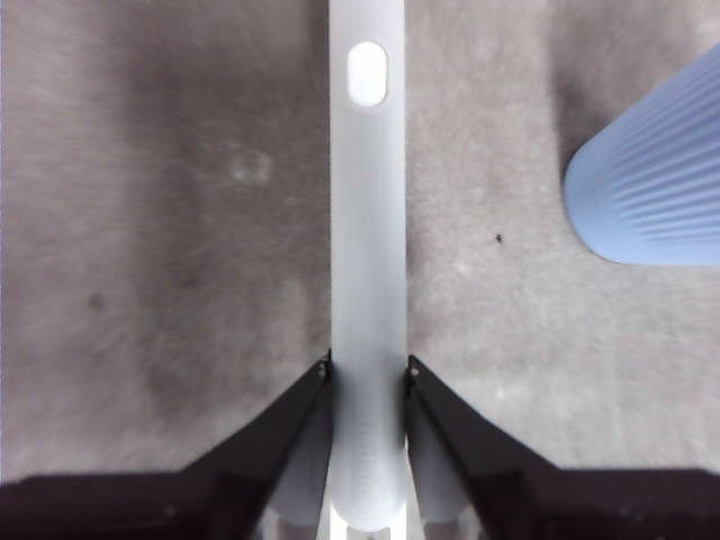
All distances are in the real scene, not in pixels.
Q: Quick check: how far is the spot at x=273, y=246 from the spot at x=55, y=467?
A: 9.6cm
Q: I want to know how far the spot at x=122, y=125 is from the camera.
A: 17.4cm
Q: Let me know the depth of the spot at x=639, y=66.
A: 23.1cm
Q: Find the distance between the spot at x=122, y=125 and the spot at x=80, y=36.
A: 3.4cm
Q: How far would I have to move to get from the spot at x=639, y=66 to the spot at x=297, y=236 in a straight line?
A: 17.4cm
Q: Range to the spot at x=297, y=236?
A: 18.4cm
